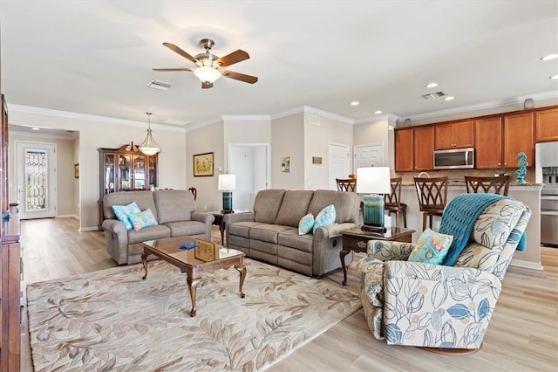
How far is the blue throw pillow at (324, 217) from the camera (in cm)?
348.8
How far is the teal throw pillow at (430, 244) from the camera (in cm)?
206.4
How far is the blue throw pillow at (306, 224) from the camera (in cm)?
351.6
